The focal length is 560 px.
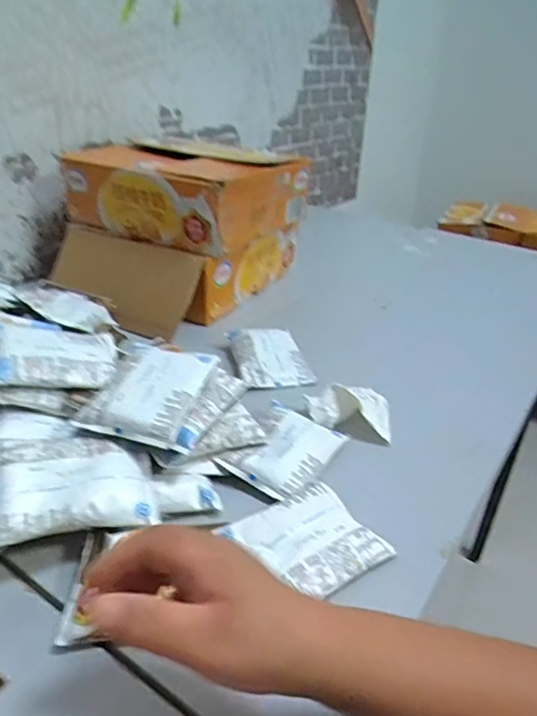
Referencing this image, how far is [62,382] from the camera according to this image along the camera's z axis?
0.53 metres

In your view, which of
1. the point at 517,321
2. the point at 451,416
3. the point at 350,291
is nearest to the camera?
the point at 517,321

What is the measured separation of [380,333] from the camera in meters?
1.47

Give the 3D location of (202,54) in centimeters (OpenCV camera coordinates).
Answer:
(-13.8, -63.3, 115.6)

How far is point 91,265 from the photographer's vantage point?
32.72 inches

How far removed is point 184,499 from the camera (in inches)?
20.03

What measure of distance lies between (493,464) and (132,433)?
1.38 meters

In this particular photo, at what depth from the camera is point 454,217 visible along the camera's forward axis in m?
1.93

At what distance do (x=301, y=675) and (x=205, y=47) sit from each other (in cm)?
120.3

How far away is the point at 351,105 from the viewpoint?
1.69 meters

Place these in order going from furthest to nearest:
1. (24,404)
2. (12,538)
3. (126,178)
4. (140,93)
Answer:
(140,93) → (126,178) → (24,404) → (12,538)

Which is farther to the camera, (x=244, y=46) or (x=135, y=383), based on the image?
(x=244, y=46)

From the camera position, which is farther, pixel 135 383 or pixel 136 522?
pixel 135 383

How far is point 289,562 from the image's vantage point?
17.66 inches

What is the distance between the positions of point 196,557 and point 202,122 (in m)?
1.13

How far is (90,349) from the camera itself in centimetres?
57.6

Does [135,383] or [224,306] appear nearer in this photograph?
[135,383]

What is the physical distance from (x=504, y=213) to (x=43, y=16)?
1.47 m

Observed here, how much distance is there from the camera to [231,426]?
557mm

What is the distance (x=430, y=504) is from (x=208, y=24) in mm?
1459

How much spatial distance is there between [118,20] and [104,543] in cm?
91.8

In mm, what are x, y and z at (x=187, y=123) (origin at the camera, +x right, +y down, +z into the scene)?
(-173, -498, 1180)

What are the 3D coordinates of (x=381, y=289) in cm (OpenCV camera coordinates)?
(27.6, -16.7, 136.0)
